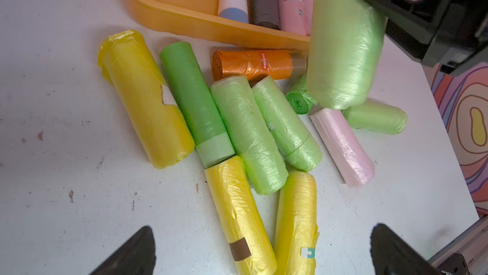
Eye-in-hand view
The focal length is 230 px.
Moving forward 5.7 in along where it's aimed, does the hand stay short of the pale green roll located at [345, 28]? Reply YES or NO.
NO
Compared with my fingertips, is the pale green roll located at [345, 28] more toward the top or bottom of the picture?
The pale green roll located at [345, 28] is closer to the top edge than the fingertips.
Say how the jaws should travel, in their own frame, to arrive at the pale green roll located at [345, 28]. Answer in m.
Move 0.063 m to the right, 0.063 m up and 0.114 m forward.
